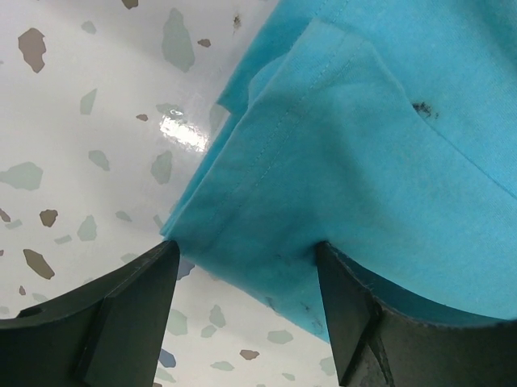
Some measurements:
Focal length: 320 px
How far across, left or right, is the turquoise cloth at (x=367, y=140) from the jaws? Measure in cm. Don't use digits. Right by five centimetres
